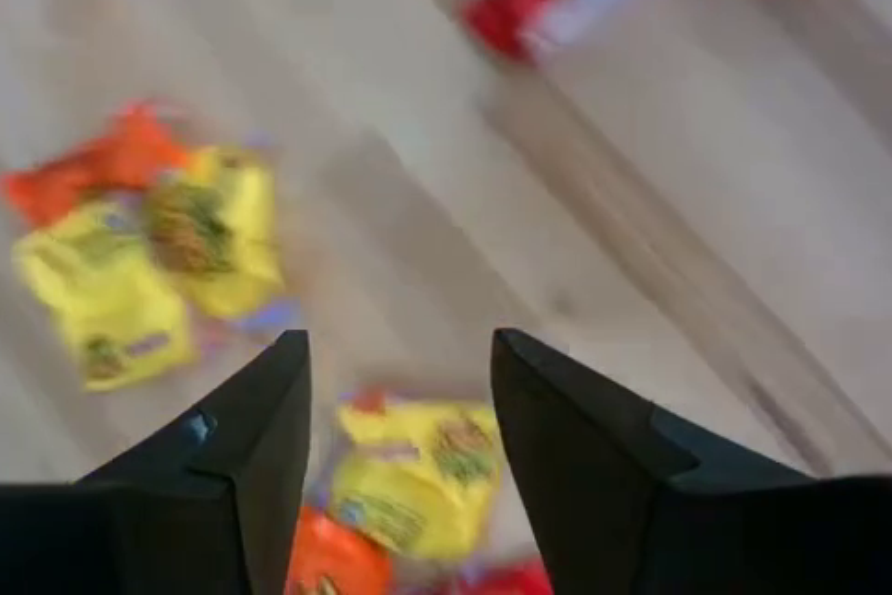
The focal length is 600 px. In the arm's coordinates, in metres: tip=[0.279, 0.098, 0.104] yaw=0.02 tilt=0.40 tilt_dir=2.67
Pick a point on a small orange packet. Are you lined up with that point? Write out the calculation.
Small orange packet: at (118, 163)
Spot straight below the gripper: (499, 260)
Error right in the image ≈ -0.137 m
Error up in the image ≈ 0.033 m
Image right, in the arm's axes = (cos(yaw), sin(yaw)) = (cos(0.02), sin(0.02)) = (1.000, 0.020)
Image up, in the arm's axes = (-sin(yaw), cos(yaw)) = (-0.020, 1.000)
Move = error right · image right + error up · image up = -0.137 · (1.000, 0.020) + 0.033 · (-0.020, 1.000) = (-0.138, 0.030) m
New position = tip + move = (0.279, 0.098) + (-0.138, 0.030) = (0.141, 0.128) m
Distance to move = √((-0.138)² + 0.030²) = 0.141 m
Lined up (within 0.02 m)? 0.141 ≥ 0.02, so no
